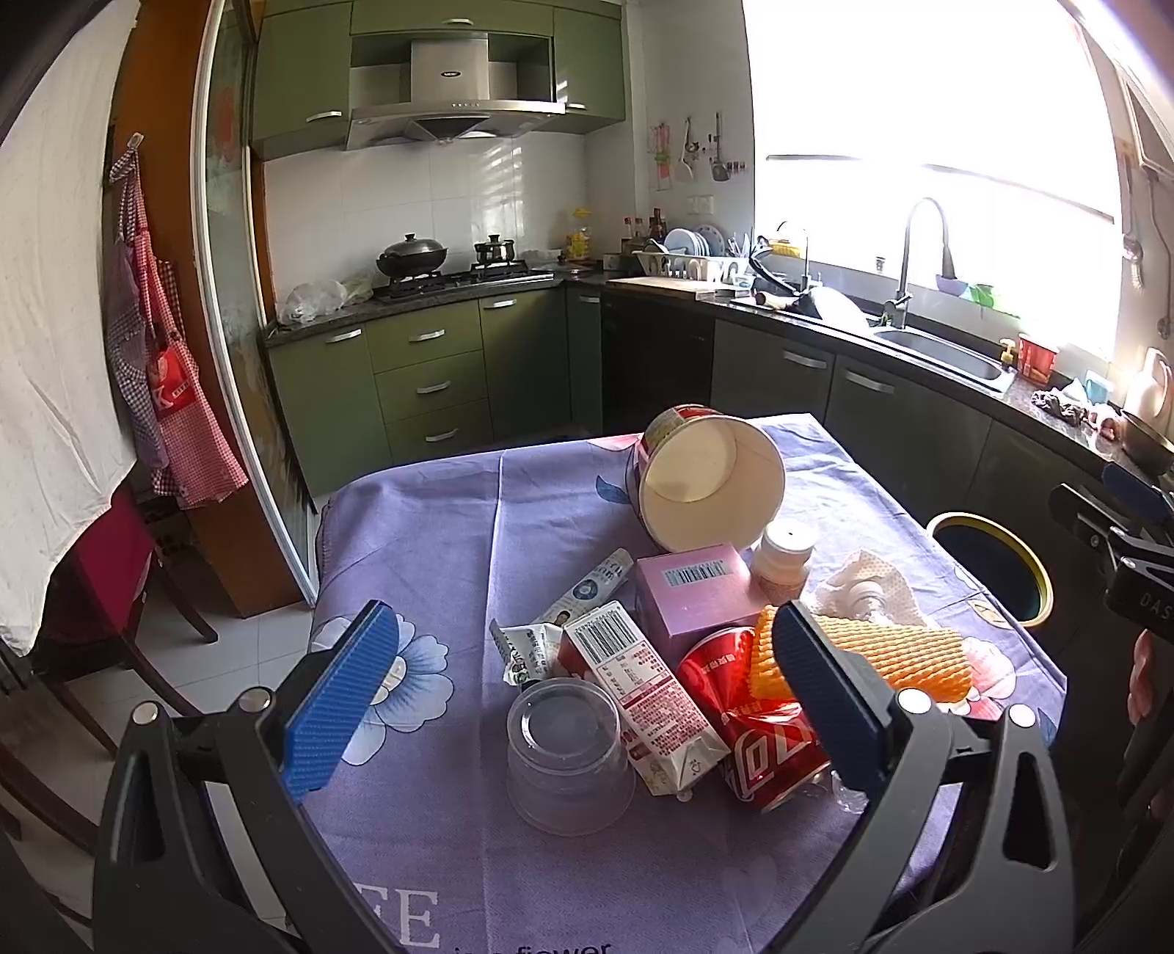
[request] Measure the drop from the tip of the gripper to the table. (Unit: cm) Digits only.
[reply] 17.9
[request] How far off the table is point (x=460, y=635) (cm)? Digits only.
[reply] 0.0
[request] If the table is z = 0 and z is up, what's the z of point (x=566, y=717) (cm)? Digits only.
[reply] 7.9
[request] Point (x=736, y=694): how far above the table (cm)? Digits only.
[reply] 5.7
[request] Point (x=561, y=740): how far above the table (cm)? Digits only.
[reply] 7.9
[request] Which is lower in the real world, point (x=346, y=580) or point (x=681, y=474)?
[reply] point (x=346, y=580)
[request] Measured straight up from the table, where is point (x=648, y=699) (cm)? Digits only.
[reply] 6.5
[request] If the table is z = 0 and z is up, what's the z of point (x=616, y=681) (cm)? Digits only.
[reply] 6.9
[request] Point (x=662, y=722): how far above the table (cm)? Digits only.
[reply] 6.1
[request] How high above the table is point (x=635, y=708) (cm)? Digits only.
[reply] 6.4
